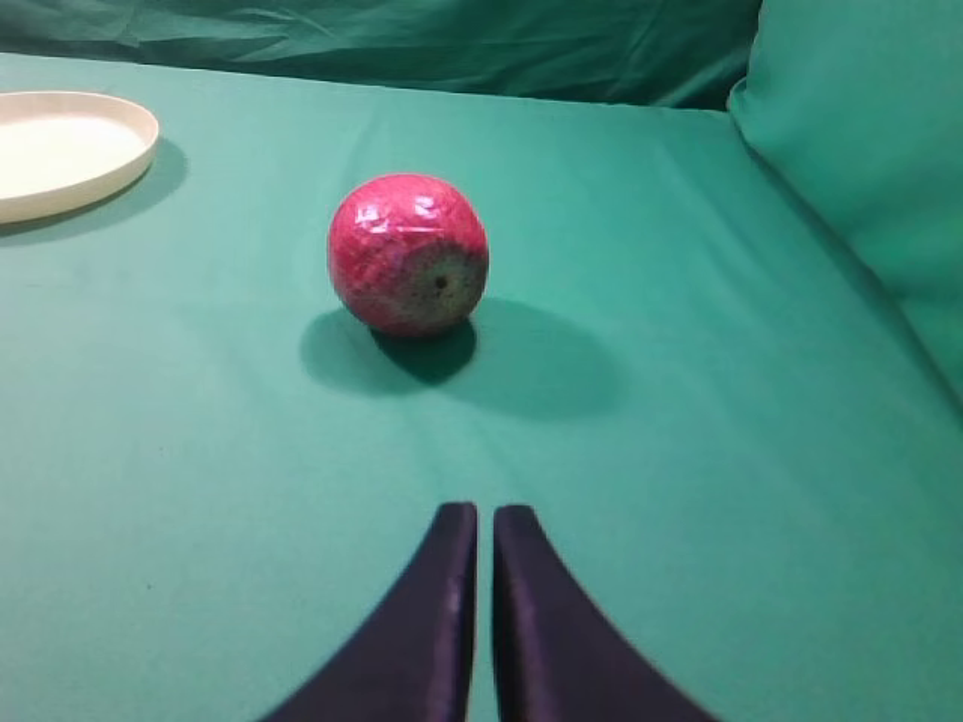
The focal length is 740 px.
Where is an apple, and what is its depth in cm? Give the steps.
Pixel: (408, 250)
Edges: (408, 175), (408, 337)
Span in the image = 337 − 175 = 162 px
Physical span ≈ 7.3 cm
Depth = focal length × physical span / span in the image = 740 × 7.3 / 162 = 33.3 cm
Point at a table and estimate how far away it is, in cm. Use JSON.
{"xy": [632, 498], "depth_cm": 29.0}
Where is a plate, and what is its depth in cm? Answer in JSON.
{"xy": [122, 143], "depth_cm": 49.6}
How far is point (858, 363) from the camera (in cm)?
36.5
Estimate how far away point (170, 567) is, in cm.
25.5
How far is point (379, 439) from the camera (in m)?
0.306
